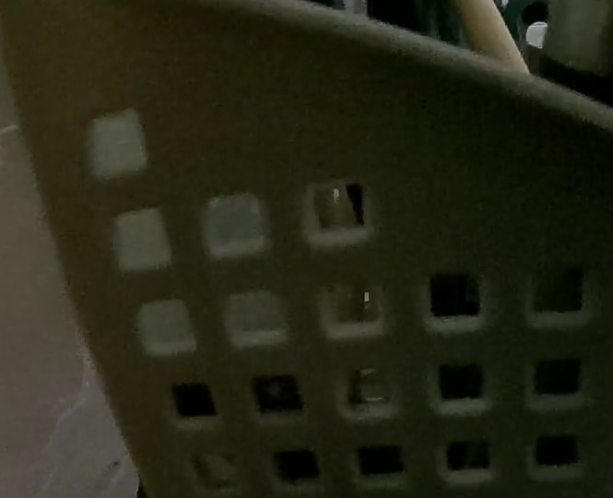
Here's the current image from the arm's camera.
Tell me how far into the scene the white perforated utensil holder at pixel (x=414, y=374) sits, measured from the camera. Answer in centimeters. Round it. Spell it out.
Six centimetres
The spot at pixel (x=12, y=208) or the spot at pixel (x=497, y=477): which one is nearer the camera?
The spot at pixel (x=497, y=477)
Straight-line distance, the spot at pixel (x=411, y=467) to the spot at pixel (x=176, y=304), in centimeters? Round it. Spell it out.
Three centimetres
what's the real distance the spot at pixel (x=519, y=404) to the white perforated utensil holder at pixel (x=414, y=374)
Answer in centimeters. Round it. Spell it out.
One centimetre
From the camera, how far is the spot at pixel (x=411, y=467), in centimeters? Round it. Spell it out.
Six centimetres
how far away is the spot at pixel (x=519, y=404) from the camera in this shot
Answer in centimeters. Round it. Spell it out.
Six centimetres
